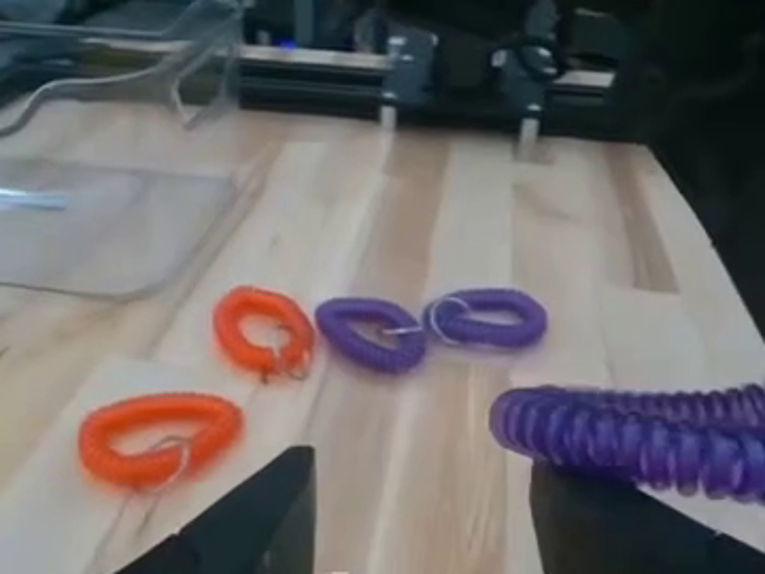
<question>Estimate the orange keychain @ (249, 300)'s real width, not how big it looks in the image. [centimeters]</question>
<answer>4.8 cm</answer>
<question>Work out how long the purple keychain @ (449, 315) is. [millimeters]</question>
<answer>60 mm</answer>
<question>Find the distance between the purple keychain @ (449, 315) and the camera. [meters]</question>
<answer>0.332 m</answer>
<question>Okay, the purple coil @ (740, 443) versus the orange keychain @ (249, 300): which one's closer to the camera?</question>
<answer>the purple coil</answer>
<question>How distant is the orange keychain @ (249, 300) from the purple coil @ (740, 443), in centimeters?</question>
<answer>27.2 cm</answer>
